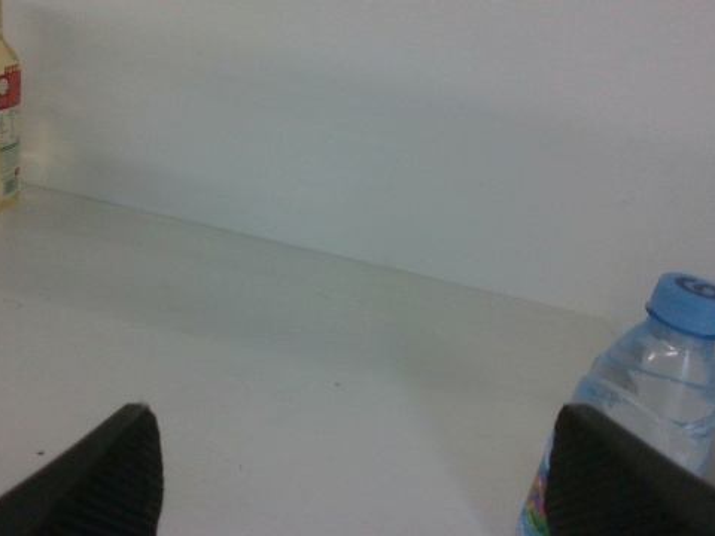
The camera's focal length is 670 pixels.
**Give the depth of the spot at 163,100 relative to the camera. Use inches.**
around 24.4 in

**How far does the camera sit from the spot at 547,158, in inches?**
around 23.6 in

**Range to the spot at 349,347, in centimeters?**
around 51.0 cm

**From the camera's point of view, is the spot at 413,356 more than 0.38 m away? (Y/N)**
Y

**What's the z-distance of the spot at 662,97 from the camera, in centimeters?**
around 56.9 cm

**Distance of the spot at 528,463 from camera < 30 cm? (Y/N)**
N

